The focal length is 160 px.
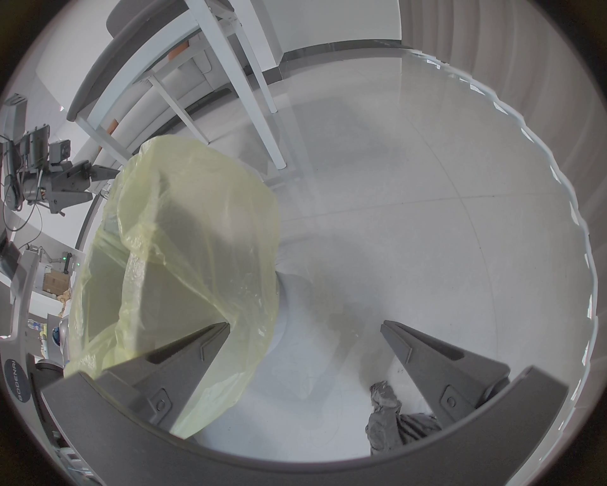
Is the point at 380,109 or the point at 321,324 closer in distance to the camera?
the point at 321,324

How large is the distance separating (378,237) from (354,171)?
15.2 cm

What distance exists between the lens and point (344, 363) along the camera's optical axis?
0.20 meters

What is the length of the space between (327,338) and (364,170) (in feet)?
1.03

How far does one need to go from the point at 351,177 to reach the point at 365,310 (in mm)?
248

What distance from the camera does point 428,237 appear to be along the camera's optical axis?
0.739 ft

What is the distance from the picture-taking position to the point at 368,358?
0.19 meters

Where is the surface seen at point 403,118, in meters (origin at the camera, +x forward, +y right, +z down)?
(0.336, 0.277, -0.342)

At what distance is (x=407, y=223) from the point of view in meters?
0.24

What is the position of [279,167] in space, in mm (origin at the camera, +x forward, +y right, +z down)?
(368, -54, -180)

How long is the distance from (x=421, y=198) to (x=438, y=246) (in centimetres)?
9.2

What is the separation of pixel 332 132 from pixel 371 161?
156mm

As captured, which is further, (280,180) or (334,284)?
(280,180)

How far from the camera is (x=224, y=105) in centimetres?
78.5

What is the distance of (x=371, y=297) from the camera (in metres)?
0.23

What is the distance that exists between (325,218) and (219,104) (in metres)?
1.22

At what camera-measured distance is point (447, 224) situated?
22.0cm

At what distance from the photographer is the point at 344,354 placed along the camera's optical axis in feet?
0.68

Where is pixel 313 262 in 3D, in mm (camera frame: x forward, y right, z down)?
(272, 18, 30)

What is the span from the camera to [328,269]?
0.26 meters
